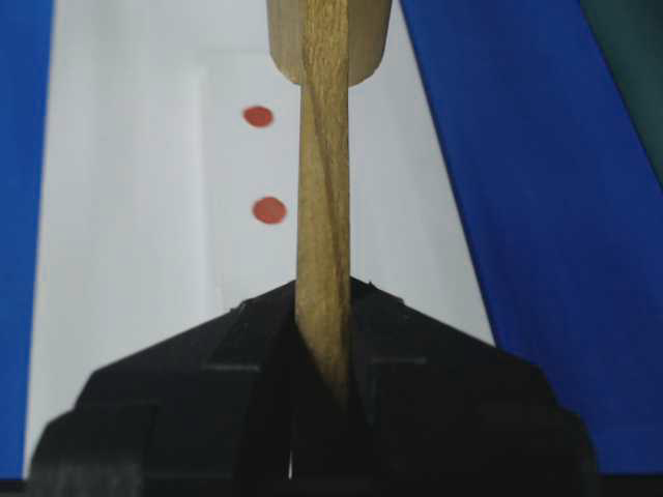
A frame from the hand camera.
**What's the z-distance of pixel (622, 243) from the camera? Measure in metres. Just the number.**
0.397

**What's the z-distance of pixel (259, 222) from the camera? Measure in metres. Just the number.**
0.335

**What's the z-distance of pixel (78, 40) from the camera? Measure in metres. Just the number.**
0.392

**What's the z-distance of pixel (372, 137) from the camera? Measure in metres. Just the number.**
0.399

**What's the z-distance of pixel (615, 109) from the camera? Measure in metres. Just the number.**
0.456

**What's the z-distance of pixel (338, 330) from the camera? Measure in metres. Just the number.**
0.121

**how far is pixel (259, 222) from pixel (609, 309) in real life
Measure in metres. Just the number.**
0.199

